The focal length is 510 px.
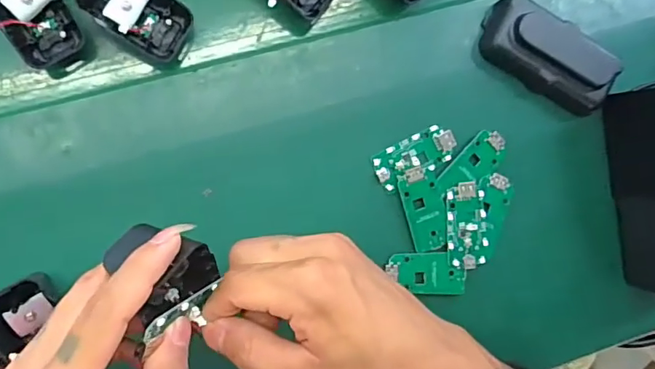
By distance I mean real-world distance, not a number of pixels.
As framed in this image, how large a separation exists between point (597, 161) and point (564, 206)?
0.148 feet

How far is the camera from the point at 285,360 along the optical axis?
23.3cm

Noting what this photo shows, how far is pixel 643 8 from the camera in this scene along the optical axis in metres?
0.44

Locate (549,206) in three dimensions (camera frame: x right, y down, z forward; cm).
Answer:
(17.5, 1.8, 41.7)

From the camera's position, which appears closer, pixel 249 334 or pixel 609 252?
pixel 249 334

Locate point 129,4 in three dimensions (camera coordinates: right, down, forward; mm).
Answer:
(-134, -121, 341)

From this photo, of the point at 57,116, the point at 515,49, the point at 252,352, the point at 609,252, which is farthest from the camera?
the point at 609,252

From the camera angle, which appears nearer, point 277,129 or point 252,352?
point 252,352

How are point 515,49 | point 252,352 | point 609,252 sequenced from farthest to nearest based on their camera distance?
1. point 609,252
2. point 515,49
3. point 252,352

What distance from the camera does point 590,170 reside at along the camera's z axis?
16.65 inches

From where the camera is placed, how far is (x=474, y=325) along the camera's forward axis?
0.41 metres

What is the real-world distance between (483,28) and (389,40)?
74 mm

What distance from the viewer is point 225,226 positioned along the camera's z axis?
0.36m

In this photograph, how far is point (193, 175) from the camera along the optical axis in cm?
35.8

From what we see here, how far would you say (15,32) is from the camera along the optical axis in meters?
0.33

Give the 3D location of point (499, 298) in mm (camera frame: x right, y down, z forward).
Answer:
(135, 91, 414)

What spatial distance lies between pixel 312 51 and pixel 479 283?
0.726ft

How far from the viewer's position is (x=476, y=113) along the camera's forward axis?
15.68 inches

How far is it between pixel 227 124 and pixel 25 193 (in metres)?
0.14

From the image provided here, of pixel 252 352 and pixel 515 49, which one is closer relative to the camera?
pixel 252 352

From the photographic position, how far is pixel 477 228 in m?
0.40

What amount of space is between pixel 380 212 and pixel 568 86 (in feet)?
0.56

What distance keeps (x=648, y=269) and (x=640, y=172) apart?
0.249 ft
